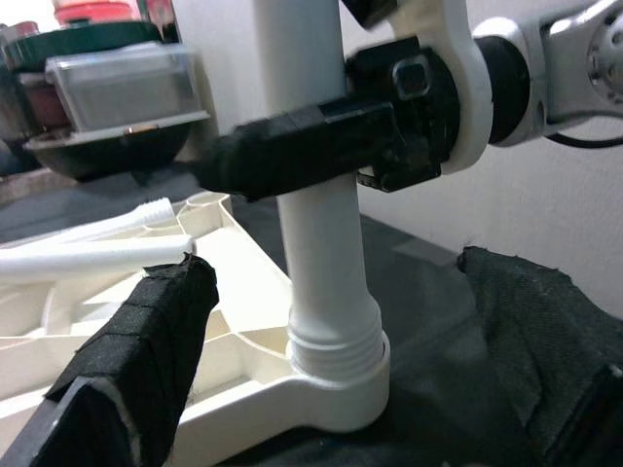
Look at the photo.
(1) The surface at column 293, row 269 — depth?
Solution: 20.1 centimetres
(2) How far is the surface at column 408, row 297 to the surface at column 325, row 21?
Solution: 24.9 centimetres
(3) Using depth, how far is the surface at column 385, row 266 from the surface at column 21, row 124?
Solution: 104.6 centimetres
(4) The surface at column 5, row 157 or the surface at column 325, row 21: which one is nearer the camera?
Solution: The surface at column 325, row 21
